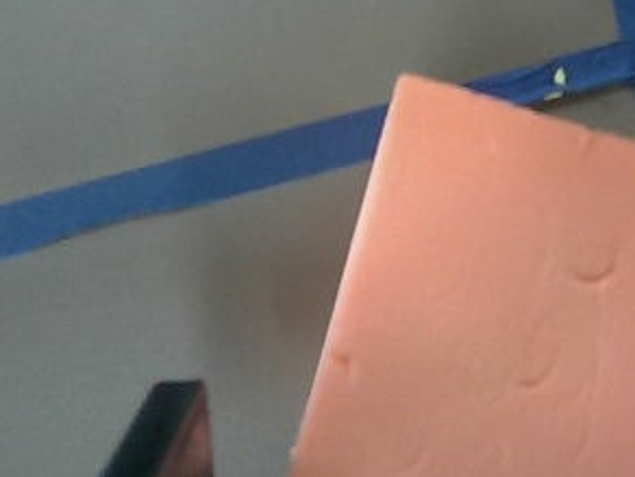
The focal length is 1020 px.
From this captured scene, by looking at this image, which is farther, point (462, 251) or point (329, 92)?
point (329, 92)

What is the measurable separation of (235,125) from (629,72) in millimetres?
79

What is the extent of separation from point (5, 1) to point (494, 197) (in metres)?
0.116

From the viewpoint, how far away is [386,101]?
0.658ft

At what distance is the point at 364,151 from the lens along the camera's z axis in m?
0.201

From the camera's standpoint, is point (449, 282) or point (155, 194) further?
point (155, 194)

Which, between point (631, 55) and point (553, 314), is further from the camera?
point (631, 55)

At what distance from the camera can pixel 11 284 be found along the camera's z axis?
205 millimetres

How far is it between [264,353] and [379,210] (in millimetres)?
71

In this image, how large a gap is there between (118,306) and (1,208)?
3.0cm

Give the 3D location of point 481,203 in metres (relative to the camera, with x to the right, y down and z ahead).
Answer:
(0.022, -0.005, 0.138)

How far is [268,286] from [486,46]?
0.210 ft

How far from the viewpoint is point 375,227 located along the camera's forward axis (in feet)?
0.457

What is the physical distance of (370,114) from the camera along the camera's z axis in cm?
20.1

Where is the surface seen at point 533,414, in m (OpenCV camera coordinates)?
(0.029, 0.024, 0.137)

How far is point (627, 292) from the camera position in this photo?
0.445 feet

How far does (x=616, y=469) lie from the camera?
136 mm

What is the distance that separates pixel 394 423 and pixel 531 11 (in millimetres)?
97

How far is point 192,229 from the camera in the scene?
0.203 meters

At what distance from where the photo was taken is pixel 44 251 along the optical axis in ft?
0.673

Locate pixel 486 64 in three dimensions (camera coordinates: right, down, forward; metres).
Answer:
(0.033, -0.035, 0.199)
